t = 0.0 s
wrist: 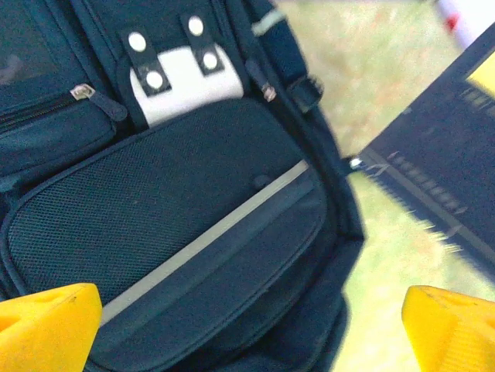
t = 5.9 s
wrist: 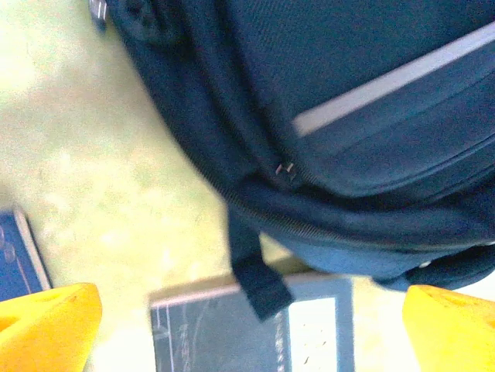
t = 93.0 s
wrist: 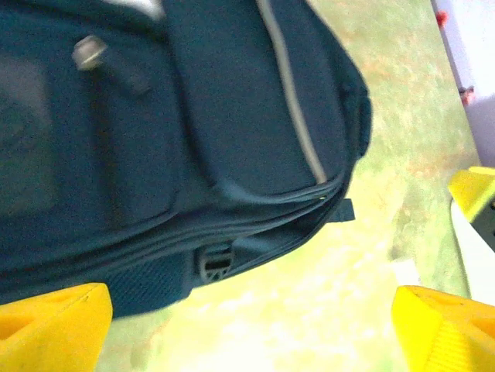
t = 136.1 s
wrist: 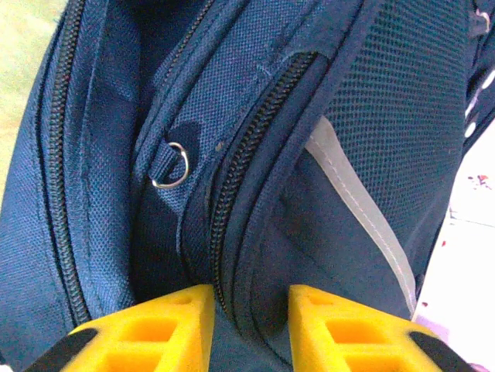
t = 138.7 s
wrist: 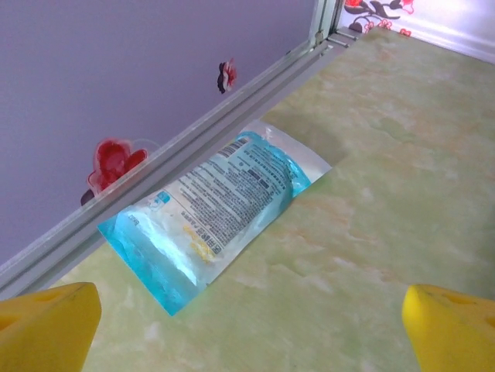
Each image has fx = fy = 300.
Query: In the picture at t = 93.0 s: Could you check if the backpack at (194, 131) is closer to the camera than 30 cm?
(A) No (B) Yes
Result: (B) Yes
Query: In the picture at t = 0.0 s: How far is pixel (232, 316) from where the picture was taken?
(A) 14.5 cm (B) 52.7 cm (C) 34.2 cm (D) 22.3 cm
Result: (D) 22.3 cm
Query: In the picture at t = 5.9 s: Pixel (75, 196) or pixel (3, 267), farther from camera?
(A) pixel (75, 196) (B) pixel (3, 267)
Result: (A) pixel (75, 196)
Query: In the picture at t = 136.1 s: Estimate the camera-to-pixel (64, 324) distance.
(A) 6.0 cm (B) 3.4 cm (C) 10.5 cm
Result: (C) 10.5 cm
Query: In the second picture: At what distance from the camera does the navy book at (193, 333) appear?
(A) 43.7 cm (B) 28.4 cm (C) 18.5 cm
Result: (C) 18.5 cm
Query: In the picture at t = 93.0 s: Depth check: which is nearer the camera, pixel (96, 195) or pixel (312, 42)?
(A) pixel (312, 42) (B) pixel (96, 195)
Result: (B) pixel (96, 195)
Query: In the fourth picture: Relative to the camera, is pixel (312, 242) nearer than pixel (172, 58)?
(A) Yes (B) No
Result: (B) No
